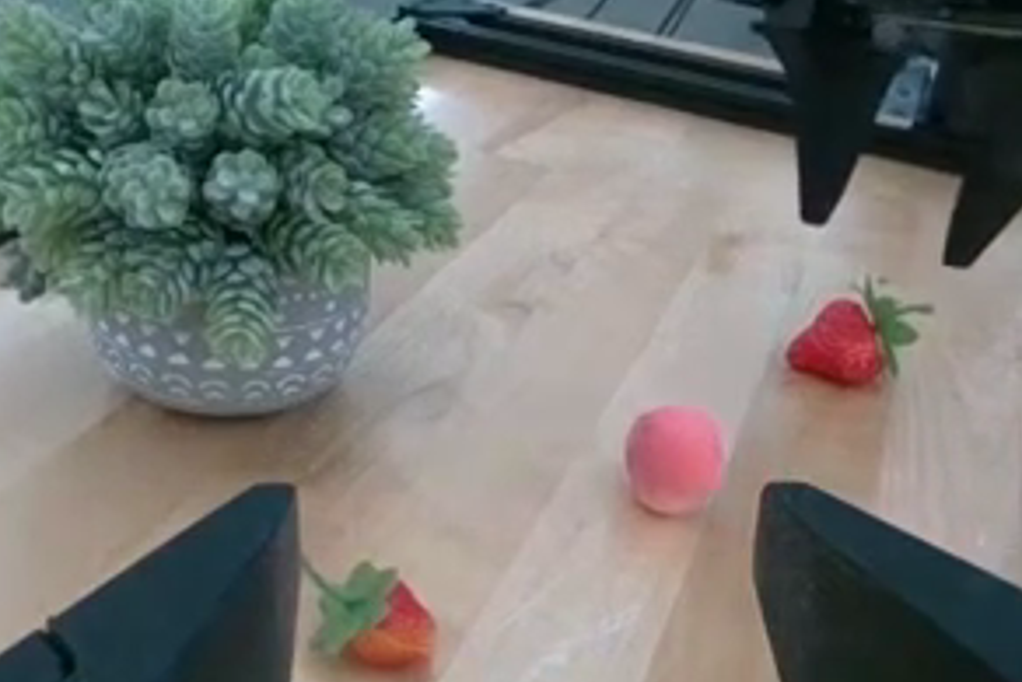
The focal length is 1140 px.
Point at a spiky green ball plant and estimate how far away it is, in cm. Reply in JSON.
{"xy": [211, 162], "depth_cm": 30.8}
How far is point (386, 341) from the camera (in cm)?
42.8
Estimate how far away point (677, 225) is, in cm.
55.1
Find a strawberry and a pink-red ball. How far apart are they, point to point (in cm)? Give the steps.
Strawberry: at (841, 351), depth ≈ 42.8 cm
Pink-red ball: at (673, 456), depth ≈ 34.2 cm
Offset across the image ≈ 8.7 cm
Depth offset = 42.8 - 34.2 = 8.6 cm
Distance = √(offset across the image² + depth offset²) = √(8.7² + 8.6²) = 12.2 cm
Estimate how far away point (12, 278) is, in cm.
34.4
